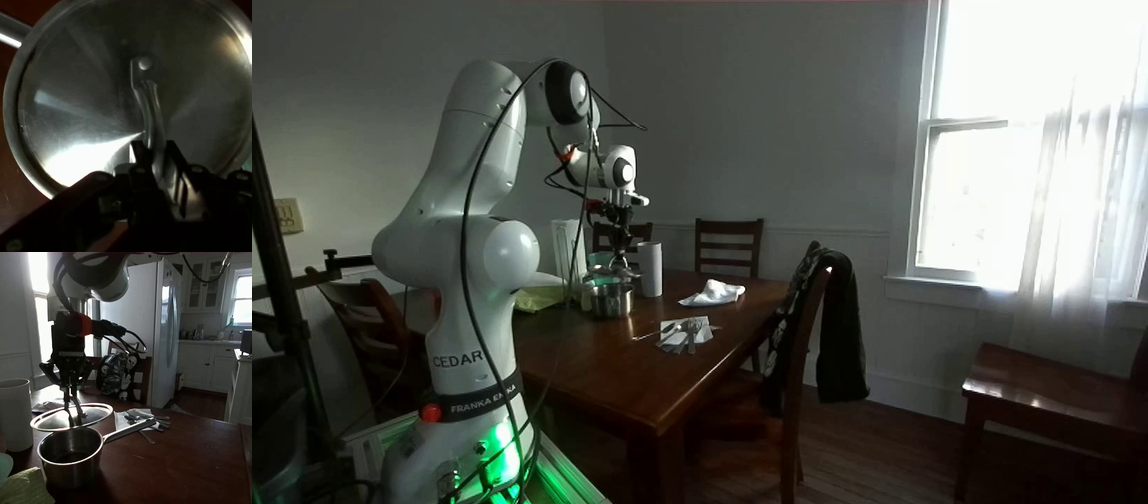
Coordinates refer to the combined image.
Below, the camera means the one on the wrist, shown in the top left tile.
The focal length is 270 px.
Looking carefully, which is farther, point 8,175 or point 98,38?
point 8,175

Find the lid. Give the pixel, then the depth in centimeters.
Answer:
[88, 75], 17.5 centimeters

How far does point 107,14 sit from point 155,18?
0.099 ft

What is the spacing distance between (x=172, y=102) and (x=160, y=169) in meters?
0.050

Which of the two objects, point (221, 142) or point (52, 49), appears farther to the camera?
point (221, 142)

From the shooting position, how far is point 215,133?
0.646ft

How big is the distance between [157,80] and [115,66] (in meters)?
0.029

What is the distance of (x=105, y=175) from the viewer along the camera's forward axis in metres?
0.121

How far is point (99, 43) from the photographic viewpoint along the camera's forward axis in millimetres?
171

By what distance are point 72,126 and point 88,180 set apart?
0.233ft

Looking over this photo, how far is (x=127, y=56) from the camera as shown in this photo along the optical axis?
175mm

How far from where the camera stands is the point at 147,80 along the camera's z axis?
177 millimetres

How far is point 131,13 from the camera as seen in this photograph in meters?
0.169

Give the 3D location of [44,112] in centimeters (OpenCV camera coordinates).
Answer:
(-5.4, -0.9, 17.7)

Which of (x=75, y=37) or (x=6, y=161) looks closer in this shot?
(x=75, y=37)

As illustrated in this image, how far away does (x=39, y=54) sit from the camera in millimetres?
168

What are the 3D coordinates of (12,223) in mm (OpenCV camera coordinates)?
(-158, 137, 367)

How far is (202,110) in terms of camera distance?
0.191 metres
